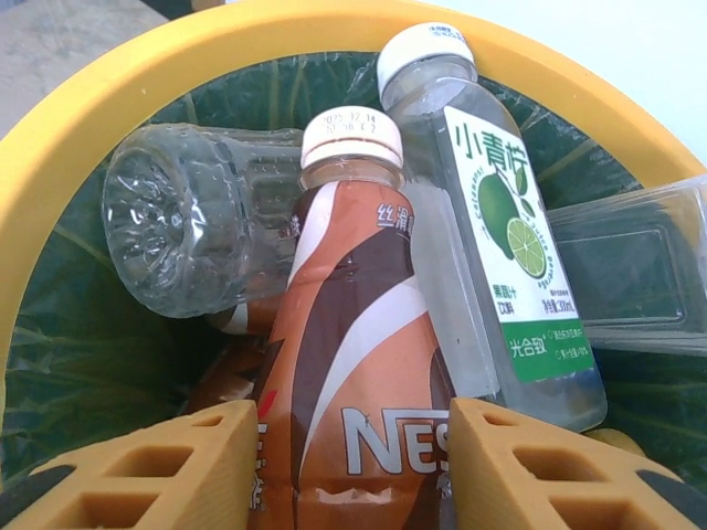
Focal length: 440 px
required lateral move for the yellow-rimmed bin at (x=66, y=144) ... Left
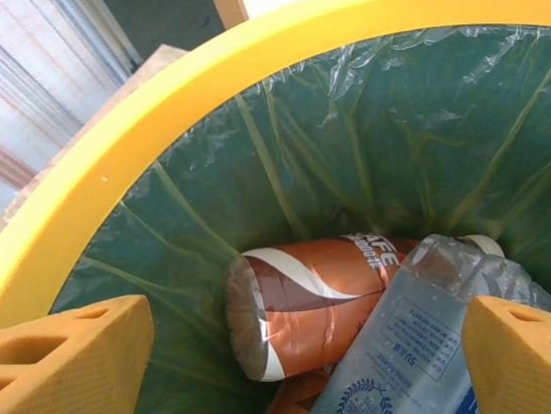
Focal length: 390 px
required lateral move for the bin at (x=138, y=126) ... Left
